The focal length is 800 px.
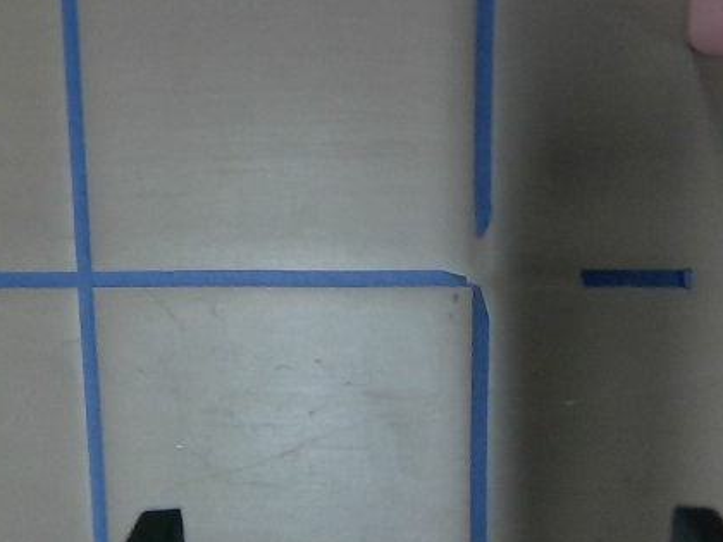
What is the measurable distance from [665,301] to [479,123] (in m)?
0.145

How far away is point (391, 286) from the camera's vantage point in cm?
46.6

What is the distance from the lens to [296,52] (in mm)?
448

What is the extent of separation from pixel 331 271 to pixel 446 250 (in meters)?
0.069

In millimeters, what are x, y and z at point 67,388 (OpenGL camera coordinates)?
(-183, -73, -504)

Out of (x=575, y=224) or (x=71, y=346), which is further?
(x=71, y=346)

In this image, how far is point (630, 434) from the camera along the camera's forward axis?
465 mm

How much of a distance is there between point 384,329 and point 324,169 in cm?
10.0

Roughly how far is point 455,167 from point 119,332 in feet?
0.746

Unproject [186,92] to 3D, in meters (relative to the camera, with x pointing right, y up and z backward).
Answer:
(-0.101, 0.104, -0.460)

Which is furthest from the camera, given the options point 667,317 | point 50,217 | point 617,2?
point 50,217

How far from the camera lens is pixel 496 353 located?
1.529 ft

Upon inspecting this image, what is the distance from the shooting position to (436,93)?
1.452 ft

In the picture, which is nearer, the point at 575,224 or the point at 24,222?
the point at 575,224

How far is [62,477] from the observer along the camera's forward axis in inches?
20.31

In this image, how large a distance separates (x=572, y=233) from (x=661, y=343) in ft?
0.266

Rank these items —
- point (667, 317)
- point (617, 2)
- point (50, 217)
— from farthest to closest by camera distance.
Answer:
point (50, 217), point (667, 317), point (617, 2)

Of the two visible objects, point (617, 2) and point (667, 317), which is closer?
point (617, 2)

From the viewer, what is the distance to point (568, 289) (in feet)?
1.489

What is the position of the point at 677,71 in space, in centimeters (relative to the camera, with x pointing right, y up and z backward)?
(17.0, 10.8, -42.4)

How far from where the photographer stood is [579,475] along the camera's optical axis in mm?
474

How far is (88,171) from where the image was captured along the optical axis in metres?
0.476

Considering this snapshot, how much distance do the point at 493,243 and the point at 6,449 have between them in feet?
1.097
